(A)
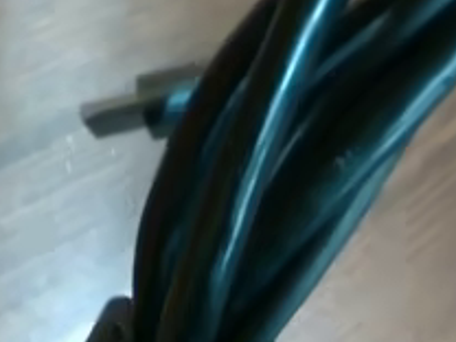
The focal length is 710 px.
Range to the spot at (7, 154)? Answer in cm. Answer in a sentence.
I'd say 29.5 cm.
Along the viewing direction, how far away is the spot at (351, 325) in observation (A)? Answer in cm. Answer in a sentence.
The spot at (351, 325) in observation (A) sits about 39.3 cm away.
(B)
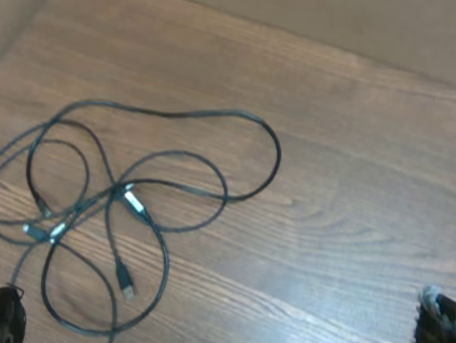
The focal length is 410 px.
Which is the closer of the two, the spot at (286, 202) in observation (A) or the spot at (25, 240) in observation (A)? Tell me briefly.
Should be the spot at (286, 202) in observation (A).
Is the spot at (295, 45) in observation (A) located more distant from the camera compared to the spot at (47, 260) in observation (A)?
no
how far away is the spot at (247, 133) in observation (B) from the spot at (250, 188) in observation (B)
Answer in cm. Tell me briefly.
8.0 cm or so.
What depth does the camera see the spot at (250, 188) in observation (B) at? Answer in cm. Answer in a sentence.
That's 52.7 cm.
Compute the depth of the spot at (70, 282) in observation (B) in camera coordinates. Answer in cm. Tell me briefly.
47.8 cm or so.
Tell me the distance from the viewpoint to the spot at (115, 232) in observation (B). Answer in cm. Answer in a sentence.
It's 50.2 cm away.
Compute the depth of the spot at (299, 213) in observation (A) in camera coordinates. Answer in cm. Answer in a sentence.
Its depth is about 7.6 cm.
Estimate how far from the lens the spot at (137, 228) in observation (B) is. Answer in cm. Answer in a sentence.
The camera is 50.4 cm from the spot at (137, 228) in observation (B).
